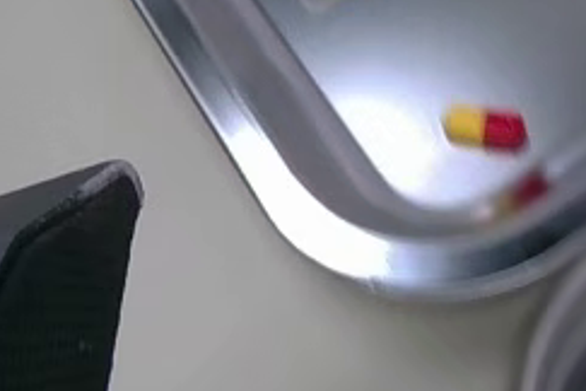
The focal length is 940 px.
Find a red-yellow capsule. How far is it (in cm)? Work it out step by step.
Position in the image: (476, 126)
Edges: (442, 121), (525, 134)
Size in pixels = sqrt((525 - 442)^2 + (134 - 121)^2) = 84 px
Physical size ≈ 2.1 cm
Depth = focal length * physical size / size in pixels = 940 * 2.1 / 84 = 23.5 cm
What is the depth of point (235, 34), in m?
0.251
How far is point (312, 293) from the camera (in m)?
0.222
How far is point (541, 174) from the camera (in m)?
0.222
